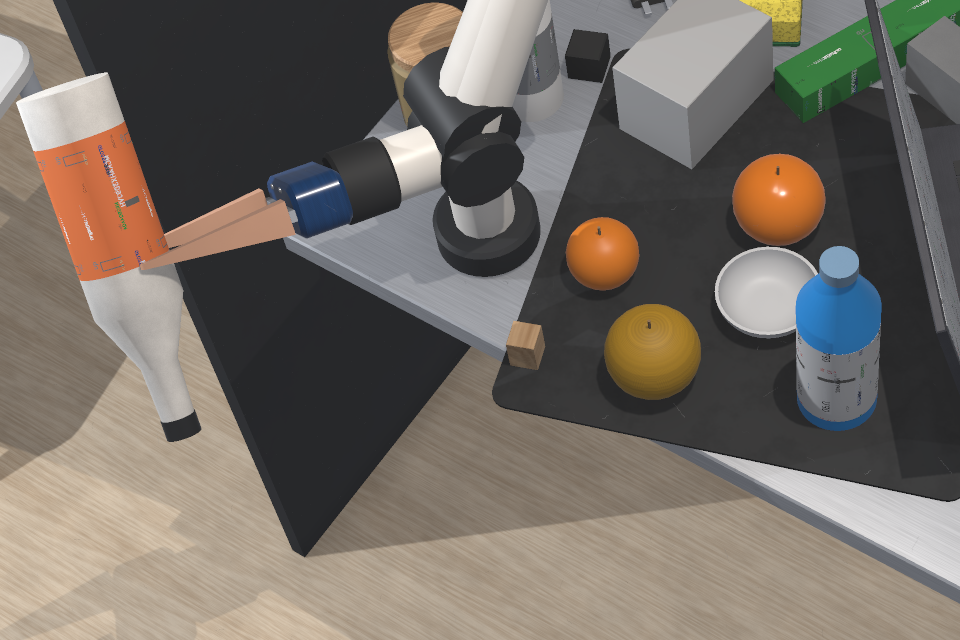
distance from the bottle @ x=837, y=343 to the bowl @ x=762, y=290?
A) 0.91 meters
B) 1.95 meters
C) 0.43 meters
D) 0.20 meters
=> D)
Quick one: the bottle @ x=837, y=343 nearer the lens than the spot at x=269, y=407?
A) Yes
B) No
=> A)
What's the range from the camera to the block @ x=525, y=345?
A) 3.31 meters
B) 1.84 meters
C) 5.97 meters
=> B)
